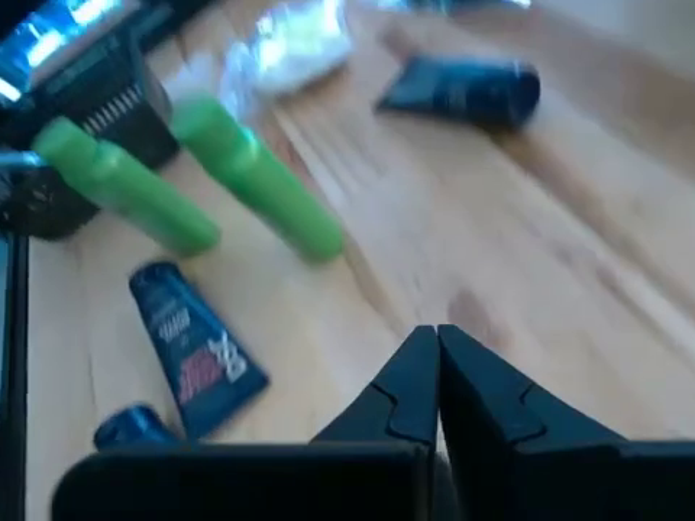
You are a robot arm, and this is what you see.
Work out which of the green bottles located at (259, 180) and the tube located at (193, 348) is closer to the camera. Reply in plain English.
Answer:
The green bottles is nearer the lens.
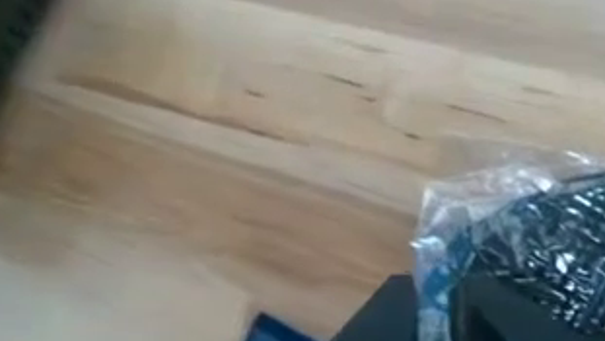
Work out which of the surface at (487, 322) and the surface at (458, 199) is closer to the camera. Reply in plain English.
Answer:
The surface at (487, 322) is nearer the lens.
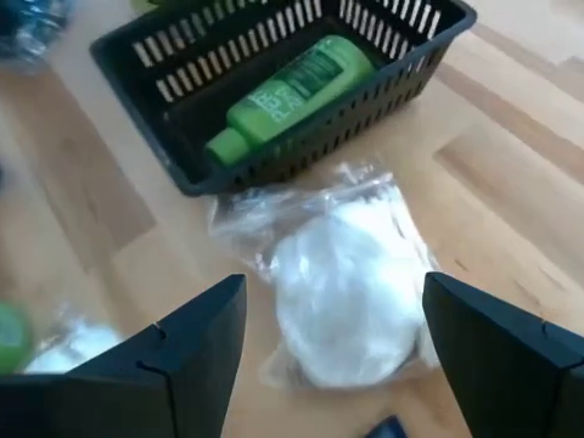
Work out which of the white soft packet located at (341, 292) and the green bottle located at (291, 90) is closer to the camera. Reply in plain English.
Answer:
The white soft packet is nearer the lens.
